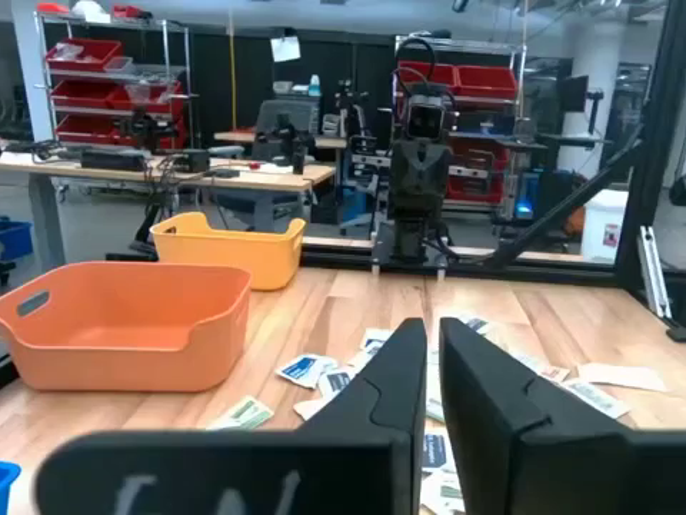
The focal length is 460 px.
move to the packets at (310, 371) in tool frame: left by 0.094 meters; down by 0.207 meters; forward by 0.303 meters
